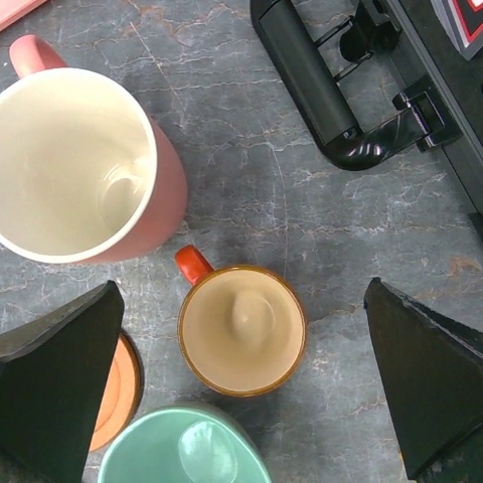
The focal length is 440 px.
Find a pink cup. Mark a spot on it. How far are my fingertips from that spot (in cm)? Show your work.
Where the fingertips would meet: at (242, 292), depth ≈ 15.0 cm
Pink cup: at (78, 181), depth ≈ 24.9 cm
Forward = object depth − fingertip depth = 24.9 − 15.0 = 9.9 cm
Right of the fingertips ≈ -9.5 cm
Down from the fingertips ≈ -5.2 cm
Total distance = √(forward² + right² + down²) = √(9.9² + (-9.5)² + (-5.2)²) = 14.7 cm
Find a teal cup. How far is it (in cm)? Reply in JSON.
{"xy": [185, 445], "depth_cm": 26.6}
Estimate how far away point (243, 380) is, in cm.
21.7
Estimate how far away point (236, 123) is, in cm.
27.8
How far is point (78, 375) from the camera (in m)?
0.111
